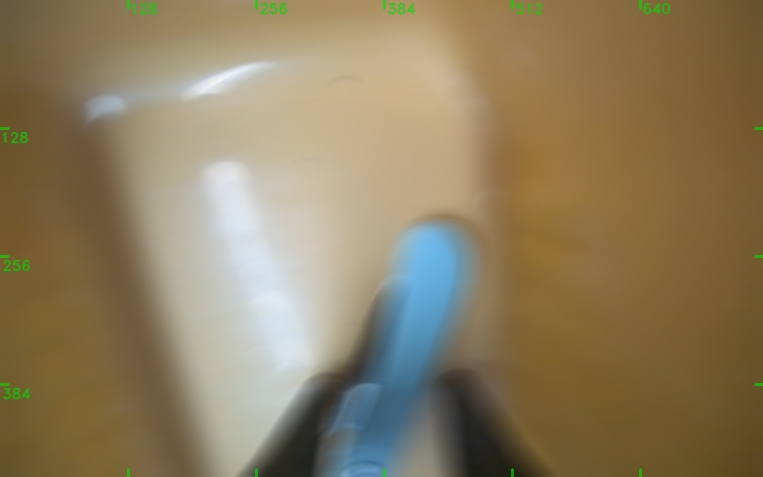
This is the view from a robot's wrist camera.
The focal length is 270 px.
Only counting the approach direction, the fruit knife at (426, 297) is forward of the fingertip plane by 0.007 metres.
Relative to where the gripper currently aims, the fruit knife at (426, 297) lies 0.013 metres right and 0.033 metres up.
